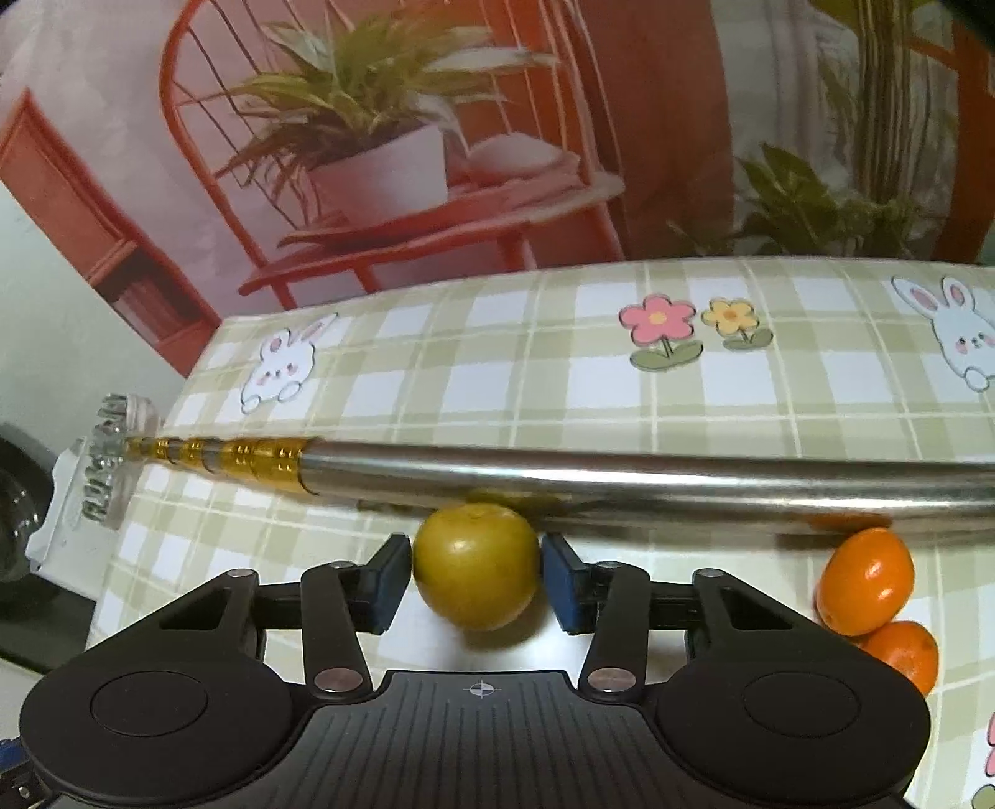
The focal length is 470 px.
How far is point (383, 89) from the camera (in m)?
0.32
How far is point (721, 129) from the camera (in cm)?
30.9
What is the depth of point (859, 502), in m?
0.12
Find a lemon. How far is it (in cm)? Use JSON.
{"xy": [474, 554], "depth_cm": 14.1}
